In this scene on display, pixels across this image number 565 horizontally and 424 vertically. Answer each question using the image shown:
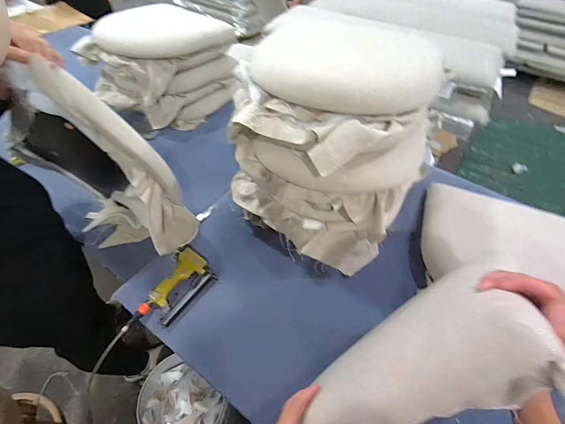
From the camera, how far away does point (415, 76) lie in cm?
56.4

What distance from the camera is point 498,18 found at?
1.55m

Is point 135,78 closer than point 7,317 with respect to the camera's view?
No

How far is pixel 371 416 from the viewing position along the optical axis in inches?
12.20

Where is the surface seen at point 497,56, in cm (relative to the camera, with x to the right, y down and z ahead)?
(101.4, -73.6, 138.1)

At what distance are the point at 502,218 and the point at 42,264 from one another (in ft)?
4.59

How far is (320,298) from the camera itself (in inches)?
32.04

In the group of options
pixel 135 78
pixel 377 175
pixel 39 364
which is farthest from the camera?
pixel 39 364

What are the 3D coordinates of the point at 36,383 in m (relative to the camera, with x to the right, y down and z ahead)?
(-1.229, 0.856, 1.459)

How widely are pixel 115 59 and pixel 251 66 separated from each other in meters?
0.69

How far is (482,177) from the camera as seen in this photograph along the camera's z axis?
2220 mm

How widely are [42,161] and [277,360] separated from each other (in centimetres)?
87.6

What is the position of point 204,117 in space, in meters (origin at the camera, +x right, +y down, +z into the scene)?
(-0.360, -0.432, 1.338)

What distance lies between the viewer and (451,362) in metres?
0.27

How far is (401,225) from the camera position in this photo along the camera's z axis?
0.99m

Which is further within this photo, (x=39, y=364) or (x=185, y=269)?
(x=39, y=364)

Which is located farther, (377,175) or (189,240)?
(189,240)

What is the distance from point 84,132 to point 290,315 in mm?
666

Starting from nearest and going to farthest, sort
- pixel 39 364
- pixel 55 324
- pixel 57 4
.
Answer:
pixel 55 324 < pixel 39 364 < pixel 57 4

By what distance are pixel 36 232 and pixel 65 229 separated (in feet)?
0.28

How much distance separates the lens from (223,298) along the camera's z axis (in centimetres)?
83.7

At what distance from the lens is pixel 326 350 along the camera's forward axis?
74.3 cm

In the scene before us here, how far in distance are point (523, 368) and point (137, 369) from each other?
1.47m
